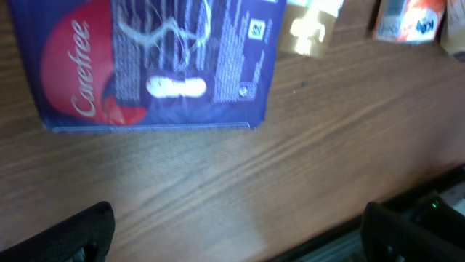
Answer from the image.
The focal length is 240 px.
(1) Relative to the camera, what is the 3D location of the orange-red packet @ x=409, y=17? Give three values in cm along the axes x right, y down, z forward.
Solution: (14.5, -9.4, 19.2)
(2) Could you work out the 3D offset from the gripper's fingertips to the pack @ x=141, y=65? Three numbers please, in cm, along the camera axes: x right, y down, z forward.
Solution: (-4.2, -6.5, 1.5)
